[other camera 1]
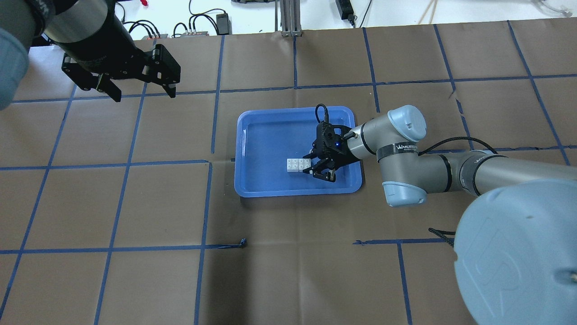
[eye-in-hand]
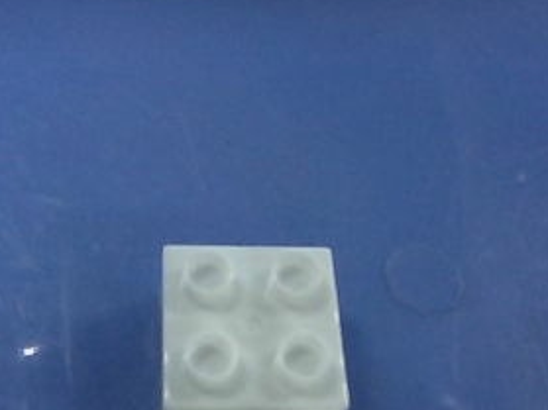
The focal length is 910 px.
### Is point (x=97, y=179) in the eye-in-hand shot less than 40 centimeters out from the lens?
yep

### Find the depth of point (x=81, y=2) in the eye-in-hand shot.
22.3 centimeters

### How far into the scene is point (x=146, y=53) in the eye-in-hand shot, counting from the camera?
21.7 centimeters

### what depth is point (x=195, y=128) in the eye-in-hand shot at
20.7 centimeters

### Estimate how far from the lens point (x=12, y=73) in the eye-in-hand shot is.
20.8 centimeters

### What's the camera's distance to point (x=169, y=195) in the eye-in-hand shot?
19.6 centimeters

